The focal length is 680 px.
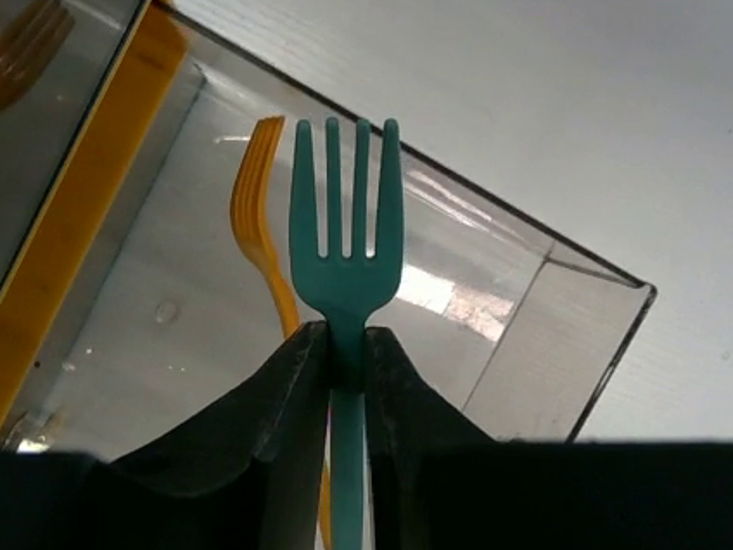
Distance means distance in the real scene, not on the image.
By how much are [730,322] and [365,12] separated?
0.801 ft

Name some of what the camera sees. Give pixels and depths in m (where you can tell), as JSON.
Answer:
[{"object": "orange fork", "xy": [258, 225]}, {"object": "teal fork", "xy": [346, 289], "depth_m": 0.132}, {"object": "clear drawer", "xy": [552, 303]}]

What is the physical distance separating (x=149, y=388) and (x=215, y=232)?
3.06 inches

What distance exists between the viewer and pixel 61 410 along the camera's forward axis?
306 millimetres

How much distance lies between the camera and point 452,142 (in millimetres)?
317

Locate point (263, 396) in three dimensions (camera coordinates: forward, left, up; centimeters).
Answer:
(9.9, 1.5, -1.8)

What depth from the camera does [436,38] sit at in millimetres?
309

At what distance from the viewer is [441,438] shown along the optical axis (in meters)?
0.08

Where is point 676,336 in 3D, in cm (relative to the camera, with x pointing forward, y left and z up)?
(34.8, -16.1, -3.2)

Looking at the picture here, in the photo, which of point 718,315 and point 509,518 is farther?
point 718,315

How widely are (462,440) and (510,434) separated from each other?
27.1 centimetres

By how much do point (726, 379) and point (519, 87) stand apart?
0.19m

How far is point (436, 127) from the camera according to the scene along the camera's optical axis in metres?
0.32

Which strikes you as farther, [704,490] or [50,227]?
[50,227]

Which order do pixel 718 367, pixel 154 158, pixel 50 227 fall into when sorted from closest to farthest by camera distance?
pixel 50 227
pixel 154 158
pixel 718 367

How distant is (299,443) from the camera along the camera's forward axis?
3.97 inches

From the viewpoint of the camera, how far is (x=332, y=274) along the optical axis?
132mm

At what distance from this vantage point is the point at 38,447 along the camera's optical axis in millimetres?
306
